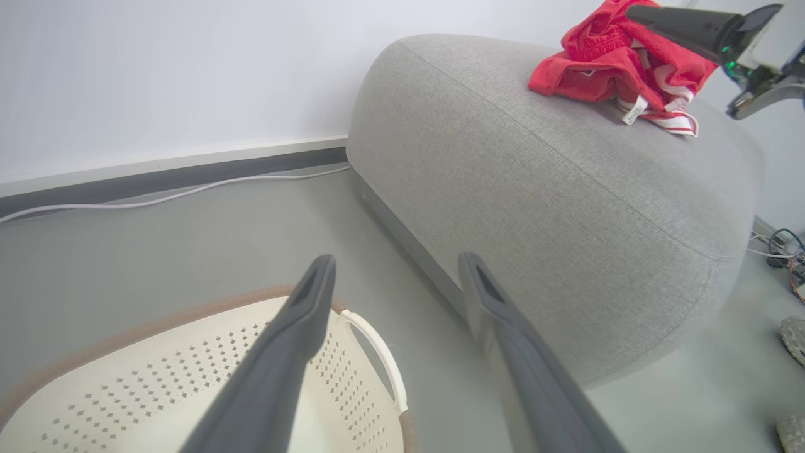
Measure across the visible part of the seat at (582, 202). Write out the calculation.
Actual size ≈ 54.8 cm
Edges: (372, 64), (727, 298)
Apparent size = sqrt((727 - 372)^2 + (298 - 64)^2) = 425 px
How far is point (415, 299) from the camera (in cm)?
56.8
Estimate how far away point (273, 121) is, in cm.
63.0
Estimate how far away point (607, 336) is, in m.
0.318
